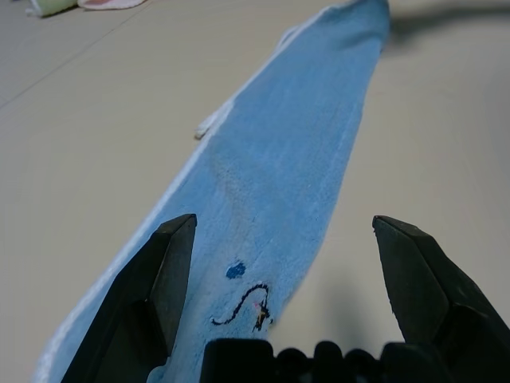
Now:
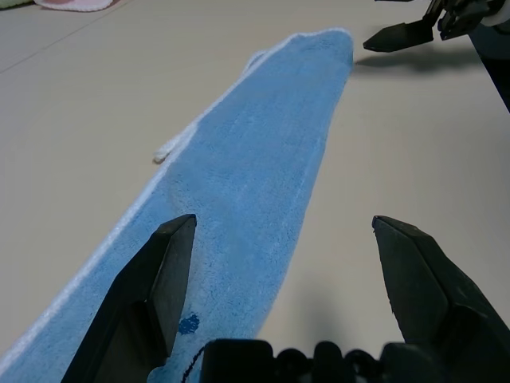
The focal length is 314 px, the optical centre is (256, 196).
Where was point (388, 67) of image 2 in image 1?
[427, 31]
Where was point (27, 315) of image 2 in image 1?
[94, 270]
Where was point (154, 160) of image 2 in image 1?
[195, 137]
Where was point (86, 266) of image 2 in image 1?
[140, 228]
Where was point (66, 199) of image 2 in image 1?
[119, 174]
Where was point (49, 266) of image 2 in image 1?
[109, 230]
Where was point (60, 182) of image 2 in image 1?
[113, 159]
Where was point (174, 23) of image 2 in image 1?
[206, 10]
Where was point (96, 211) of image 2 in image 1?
[146, 183]
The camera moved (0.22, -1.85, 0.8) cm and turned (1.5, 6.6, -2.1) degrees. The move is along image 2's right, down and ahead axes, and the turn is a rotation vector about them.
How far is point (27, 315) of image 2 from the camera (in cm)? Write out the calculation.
In image 1: (94, 270)
Lens distortion: small
Without the rotation = (94, 270) rotated by (-1.5, -6.6, 2.1) degrees = (41, 277)
Shift in y = 277 - 315 = -38 px
Pixels from centre = 277 - 196 = 81 px
Depth = (focal length * move down - pixels from centre * move ahead) / shift = (314 * (-1.85) - 81 * 0.8) / (-38) = (-580.9 - 64.8) / (-38) = -645.7 / (-38) = 17.0 cm
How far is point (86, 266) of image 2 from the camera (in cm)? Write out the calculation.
In image 1: (140, 228)
Lens distortion: small
Without the rotation = (140, 228) rotated by (-1.5, -6.6, 2.1) degrees = (95, 233)
Shift in y = 233 - 266 = -33 px
Pixels from centre = 233 - 196 = 37 px
Depth = (focal length * move down - pixels from centre * move ahead) / shift = (314 * (-1.85) - 37 * 0.8) / (-33) = (-580.9 - 29.6) / (-33) = -610.5 / (-33) = 18.5 cm
